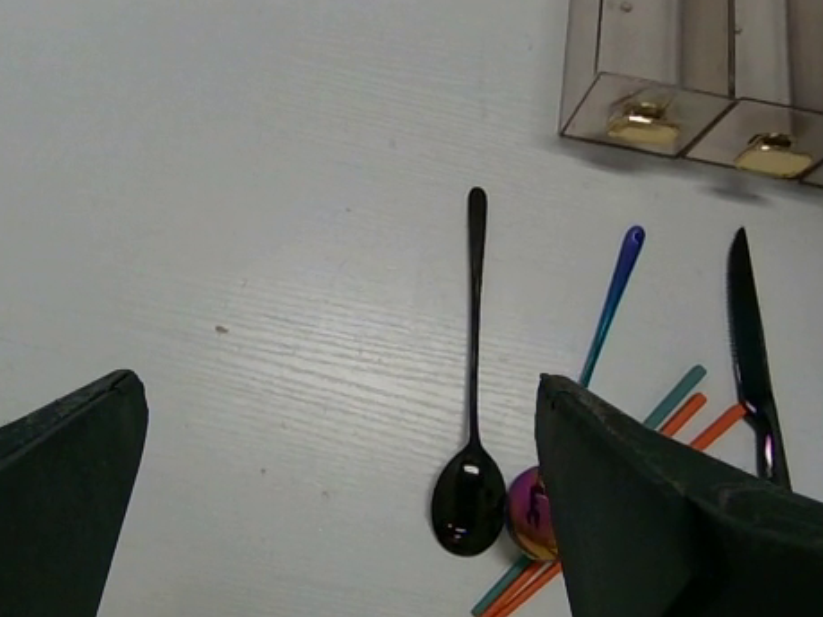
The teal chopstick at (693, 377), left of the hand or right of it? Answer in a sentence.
With the gripper as reference, the teal chopstick at (693, 377) sits to the right.

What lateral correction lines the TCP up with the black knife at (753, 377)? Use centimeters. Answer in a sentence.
The lateral offset of the black knife at (753, 377) from the gripper fingertips is 22.9 centimeters right.

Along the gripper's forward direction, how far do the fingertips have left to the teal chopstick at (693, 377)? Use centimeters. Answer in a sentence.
The along-axis distance from the fingertips to the teal chopstick at (693, 377) works out to 14.3 centimeters.

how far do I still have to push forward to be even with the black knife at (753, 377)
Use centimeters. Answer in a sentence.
The approach depth from the fingertips to the black knife at (753, 377) is about 14.4 centimeters.

